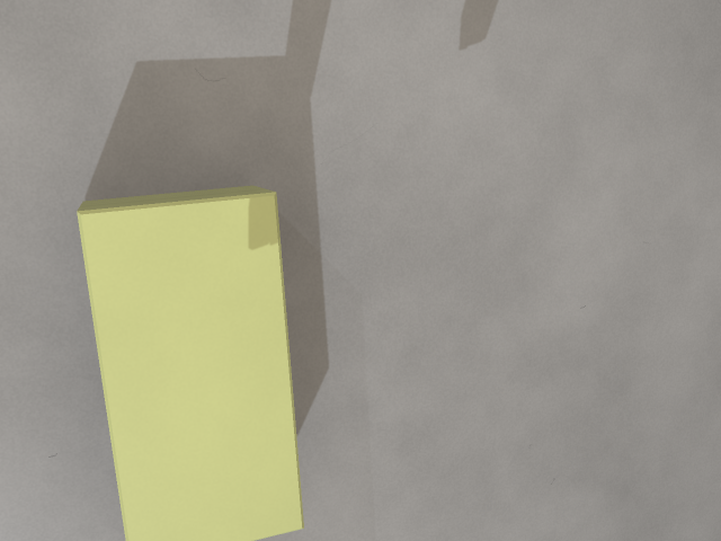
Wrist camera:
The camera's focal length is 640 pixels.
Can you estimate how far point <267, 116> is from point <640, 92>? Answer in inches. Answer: 4.8 inches
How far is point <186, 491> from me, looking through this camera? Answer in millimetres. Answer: 152 millimetres
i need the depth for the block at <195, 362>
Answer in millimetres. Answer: 147 millimetres
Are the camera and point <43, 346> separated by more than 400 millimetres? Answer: no
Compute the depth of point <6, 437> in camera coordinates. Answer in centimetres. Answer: 16.2 centimetres
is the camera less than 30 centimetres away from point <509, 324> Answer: yes
